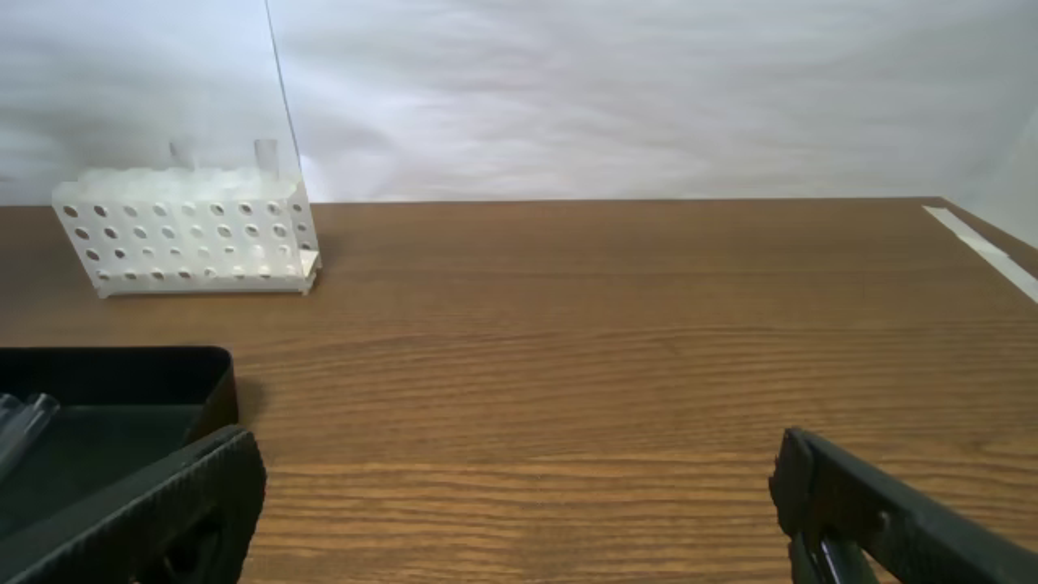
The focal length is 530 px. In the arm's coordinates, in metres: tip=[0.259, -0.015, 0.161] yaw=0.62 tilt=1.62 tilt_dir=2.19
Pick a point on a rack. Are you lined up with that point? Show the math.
Rack: pixel (192, 231)
Where the gripper would land, going straight down: below the image
Offset right in the image ≈ -0.282 m
Offset up in the image ≈ 0.302 m
Image right, in the arm's axes = (cos(yaw), sin(yaw)) = (cos(0.62), sin(0.62)) = (0.814, 0.581)
Image up, in the arm's axes = (-sin(yaw), cos(yaw)) = (-0.581, 0.814)
Move = offset right · image right + offset up · image up = -0.282 · (0.814, 0.581) + 0.302 · (-0.581, 0.814) = (-0.405, 0.082) m
Target = tip + move = (0.259, -0.015) + (-0.405, 0.082) = (-0.146, 0.067) m
Length of the move = √((-0.405)² + 0.082²) = 0.413 m
Lined up (within 0.02 m)? 0.413 ≥ 0.02, so no
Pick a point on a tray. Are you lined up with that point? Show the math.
Tray: pixel (112, 377)
Where the gripper would land, going straight down: below the image
Offset right in the image ≈ -0.261 m
Offset up in the image ≈ 0.166 m
Image right, in the arm's axes = (cos(yaw), sin(yaw)) = (cos(0.62), sin(0.62)) = (0.814, 0.581)
Image up, in the arm's axes = (-sin(yaw), cos(yaw)) = (-0.581, 0.814)
Move = offset right · image right + offset up · image up = -0.261 · (0.814, 0.581) + 0.166 · (-0.581, 0.814) = (-0.309, -0.017) m
Target = tip + move = (0.259, -0.015) + (-0.309, -0.017) = (-0.050, -0.032) m
Length of the move = √((-0.309)² + (-0.017)²) = 0.309 m
Lined up (within 0.02 m)? 0.309 ≥ 0.02, so no
